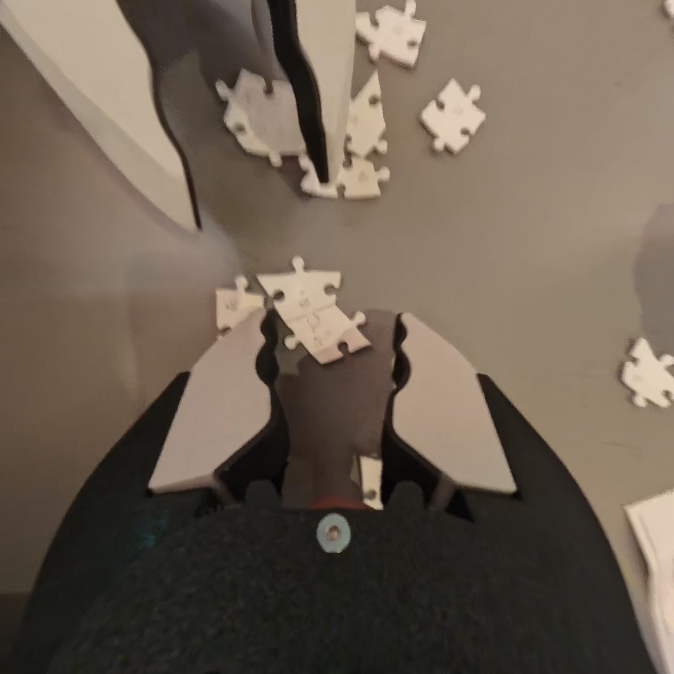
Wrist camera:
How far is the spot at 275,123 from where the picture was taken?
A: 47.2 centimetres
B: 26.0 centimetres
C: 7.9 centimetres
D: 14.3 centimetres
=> D: 14.3 centimetres
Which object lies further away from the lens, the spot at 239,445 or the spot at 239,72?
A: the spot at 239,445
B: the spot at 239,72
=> B: the spot at 239,72
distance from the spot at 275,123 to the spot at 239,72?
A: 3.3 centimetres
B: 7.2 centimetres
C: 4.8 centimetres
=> A: 3.3 centimetres
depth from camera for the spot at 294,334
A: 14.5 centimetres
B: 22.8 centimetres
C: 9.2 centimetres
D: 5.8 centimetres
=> A: 14.5 centimetres
